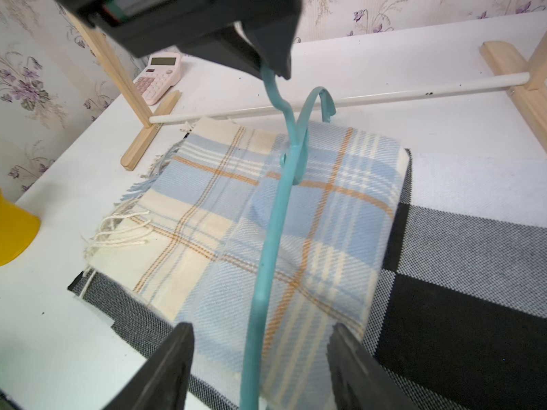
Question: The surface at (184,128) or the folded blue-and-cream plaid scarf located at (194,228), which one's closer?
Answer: the folded blue-and-cream plaid scarf located at (194,228)

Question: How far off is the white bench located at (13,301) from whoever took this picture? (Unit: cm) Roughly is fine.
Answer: 29 cm

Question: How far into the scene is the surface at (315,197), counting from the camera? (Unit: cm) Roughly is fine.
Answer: 25 cm

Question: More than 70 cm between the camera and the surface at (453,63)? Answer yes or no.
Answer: no

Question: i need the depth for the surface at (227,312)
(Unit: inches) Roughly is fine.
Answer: 8 in

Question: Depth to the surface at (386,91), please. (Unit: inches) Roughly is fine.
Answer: 15 in

